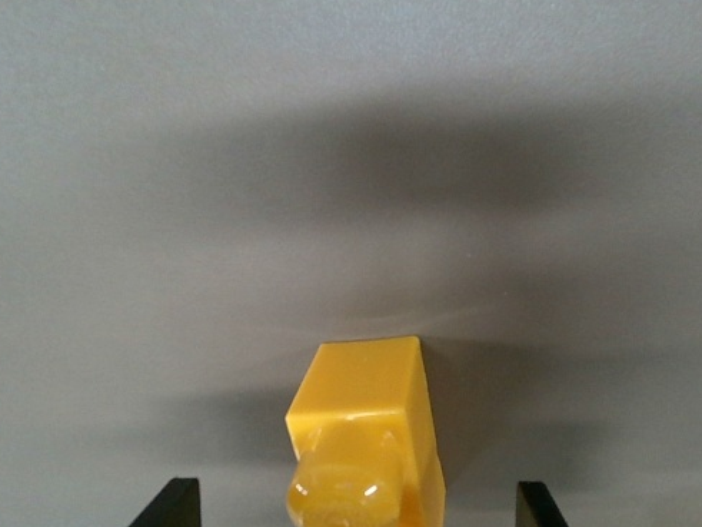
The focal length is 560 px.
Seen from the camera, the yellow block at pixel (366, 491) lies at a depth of 13 centimeters.
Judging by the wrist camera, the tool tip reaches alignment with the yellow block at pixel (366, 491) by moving up.
